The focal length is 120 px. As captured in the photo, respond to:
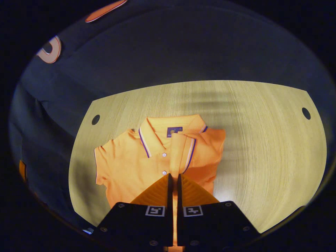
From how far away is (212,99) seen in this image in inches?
12.19

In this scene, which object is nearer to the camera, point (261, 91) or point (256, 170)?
point (256, 170)

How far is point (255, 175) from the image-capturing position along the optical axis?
0.577 feet

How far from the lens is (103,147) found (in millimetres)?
338

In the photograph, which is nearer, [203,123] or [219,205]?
[219,205]

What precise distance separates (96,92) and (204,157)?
0.540 meters

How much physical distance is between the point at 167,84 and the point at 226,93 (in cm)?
21.3

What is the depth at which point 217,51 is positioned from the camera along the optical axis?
21.0 centimetres

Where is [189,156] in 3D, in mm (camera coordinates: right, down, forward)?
(29, 47, 147)

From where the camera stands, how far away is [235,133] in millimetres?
243

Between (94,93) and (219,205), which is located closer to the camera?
(219,205)

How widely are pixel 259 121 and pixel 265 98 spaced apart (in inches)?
4.51

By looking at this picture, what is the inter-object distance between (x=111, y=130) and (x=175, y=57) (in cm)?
34.0

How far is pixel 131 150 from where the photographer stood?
0.292 meters

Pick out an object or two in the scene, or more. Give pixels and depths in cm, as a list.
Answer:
- orange shirt [130,164]: 27.4 cm
- counter [263,147]: 20.0 cm

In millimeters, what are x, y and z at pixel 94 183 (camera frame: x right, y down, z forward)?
(-263, 223, 281)

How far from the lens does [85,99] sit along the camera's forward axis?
474 millimetres

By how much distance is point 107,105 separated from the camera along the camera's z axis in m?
0.453
